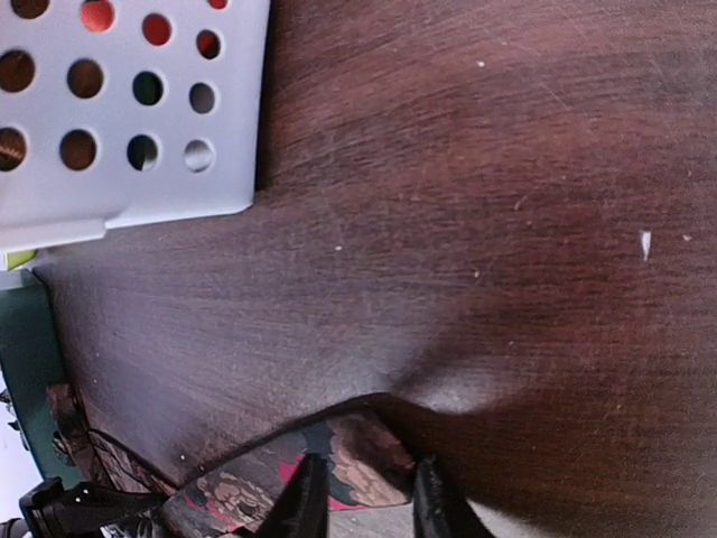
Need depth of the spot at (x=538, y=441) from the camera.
Somewhere near 8 centimetres.
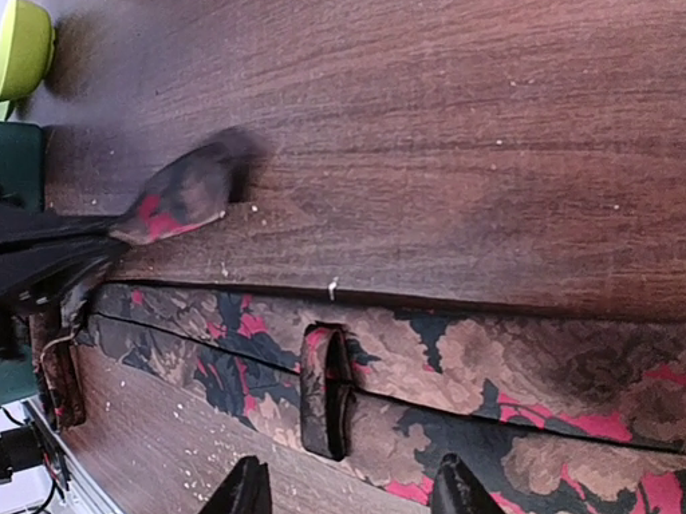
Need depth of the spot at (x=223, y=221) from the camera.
Somewhere near 19 centimetres.
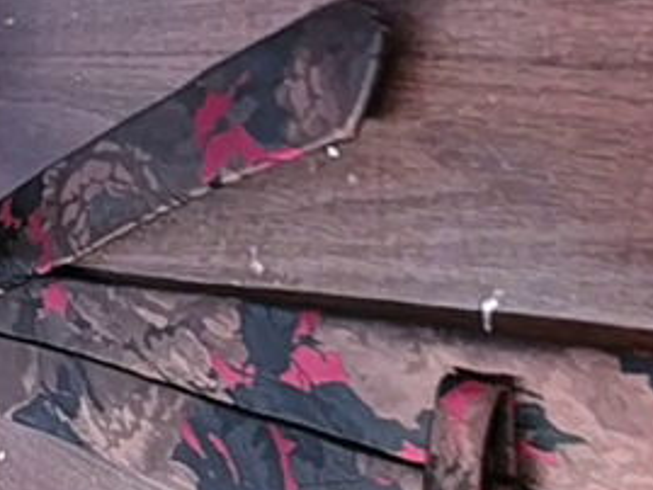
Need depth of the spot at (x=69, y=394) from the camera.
Somewhere near 24 centimetres.
